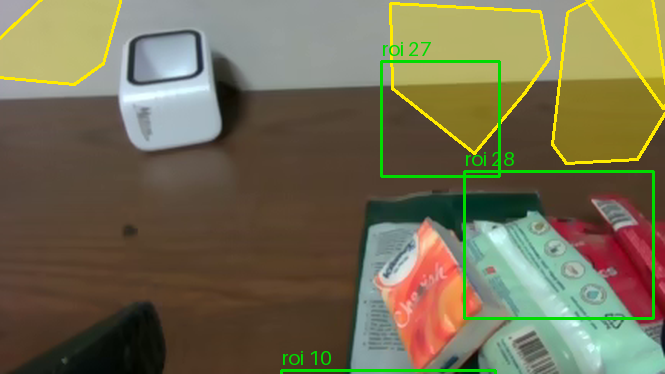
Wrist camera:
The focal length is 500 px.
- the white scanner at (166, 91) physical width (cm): 8.6
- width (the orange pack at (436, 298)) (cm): 5.4
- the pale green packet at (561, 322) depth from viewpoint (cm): 25.1
